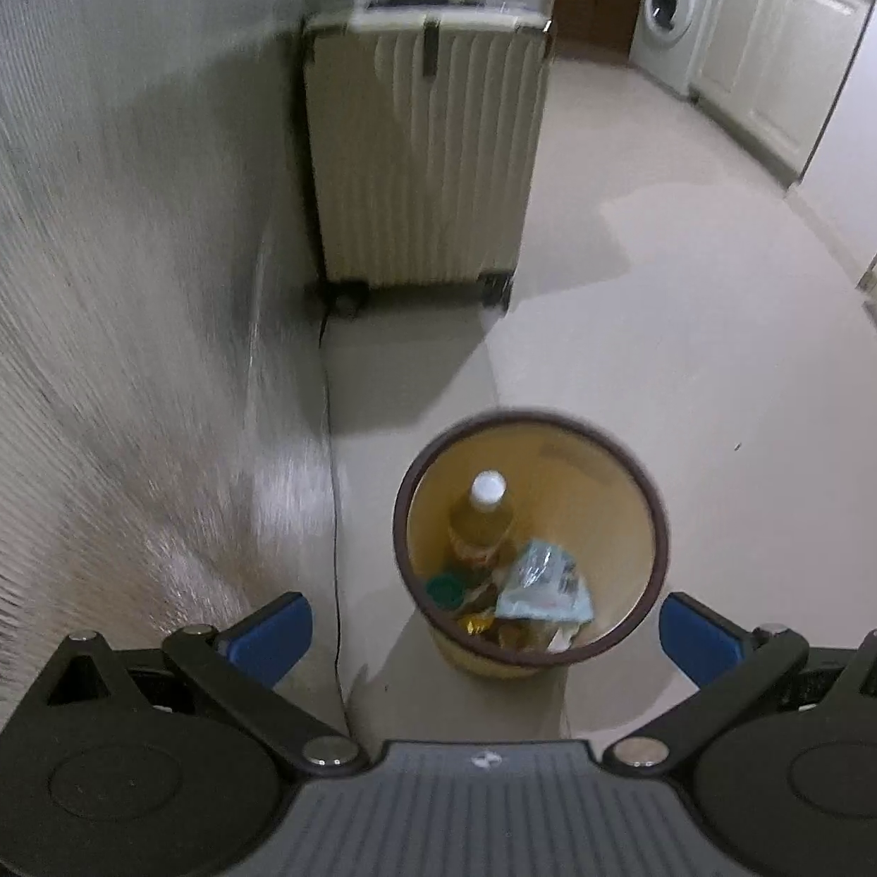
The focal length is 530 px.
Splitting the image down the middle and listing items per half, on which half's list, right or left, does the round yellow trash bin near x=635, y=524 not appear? left
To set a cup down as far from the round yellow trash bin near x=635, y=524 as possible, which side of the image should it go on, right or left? left
